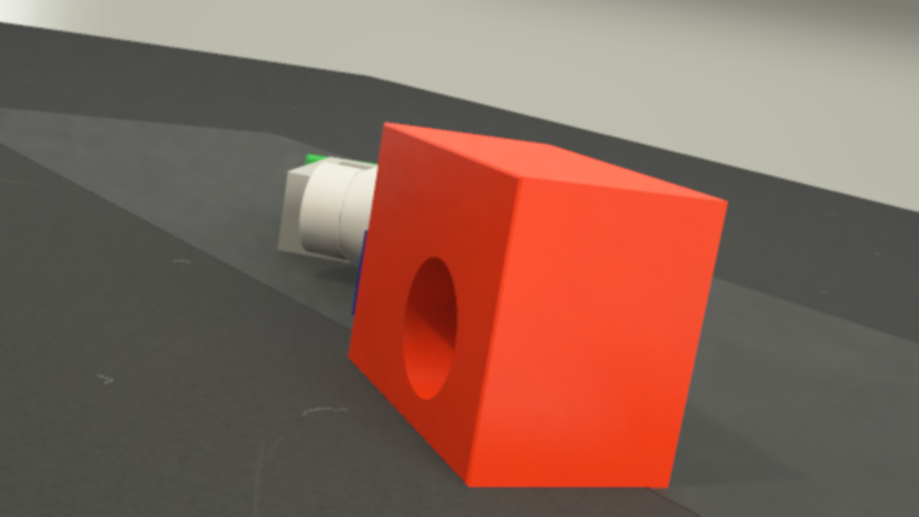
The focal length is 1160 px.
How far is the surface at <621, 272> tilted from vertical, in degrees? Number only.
0
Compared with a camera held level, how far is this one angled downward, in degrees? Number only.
10
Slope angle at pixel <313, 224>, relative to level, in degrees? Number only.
77
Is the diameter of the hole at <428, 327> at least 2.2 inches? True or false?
False.
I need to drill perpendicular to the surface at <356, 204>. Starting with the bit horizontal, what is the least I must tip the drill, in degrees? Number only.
19
